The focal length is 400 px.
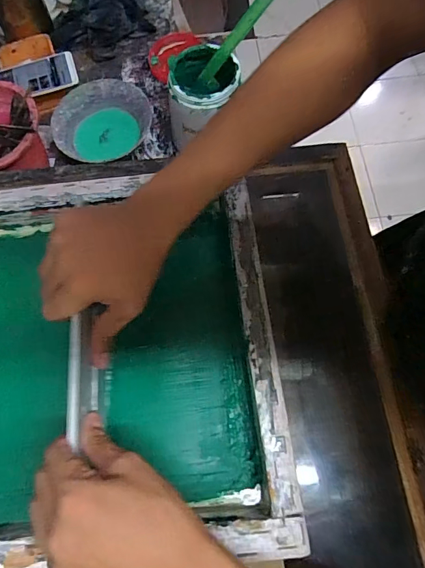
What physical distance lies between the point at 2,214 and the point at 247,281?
0.273 meters

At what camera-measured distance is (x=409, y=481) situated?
15.85 inches

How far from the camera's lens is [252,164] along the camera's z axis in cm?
33.6

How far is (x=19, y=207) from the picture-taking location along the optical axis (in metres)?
0.408

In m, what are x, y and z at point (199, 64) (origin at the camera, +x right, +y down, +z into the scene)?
(-0.023, -0.321, 0.561)

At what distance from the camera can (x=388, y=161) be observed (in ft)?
5.288

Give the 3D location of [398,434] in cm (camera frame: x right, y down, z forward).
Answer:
(16.8, 13.6, 41.8)

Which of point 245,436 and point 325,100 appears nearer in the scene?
point 325,100

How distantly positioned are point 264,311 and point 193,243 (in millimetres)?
100

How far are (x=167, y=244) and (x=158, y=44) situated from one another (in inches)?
22.29

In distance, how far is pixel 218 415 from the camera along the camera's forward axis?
15.45 inches

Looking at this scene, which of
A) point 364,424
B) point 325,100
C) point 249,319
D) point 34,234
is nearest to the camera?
point 325,100

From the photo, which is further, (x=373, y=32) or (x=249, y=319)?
(x=249, y=319)

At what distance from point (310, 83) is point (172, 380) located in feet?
0.935

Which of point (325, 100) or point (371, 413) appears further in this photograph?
point (371, 413)

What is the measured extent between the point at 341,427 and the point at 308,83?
370 mm

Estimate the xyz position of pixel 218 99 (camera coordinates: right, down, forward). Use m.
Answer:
(0.004, -0.249, 0.525)

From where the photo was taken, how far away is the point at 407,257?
0.438 meters

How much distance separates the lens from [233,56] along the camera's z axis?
21.10 inches

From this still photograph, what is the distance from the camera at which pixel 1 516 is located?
13.74 inches

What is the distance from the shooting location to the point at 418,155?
1606 mm

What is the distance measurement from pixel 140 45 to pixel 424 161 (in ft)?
4.131

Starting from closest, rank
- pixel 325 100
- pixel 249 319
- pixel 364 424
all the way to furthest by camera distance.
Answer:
pixel 325 100 < pixel 249 319 < pixel 364 424
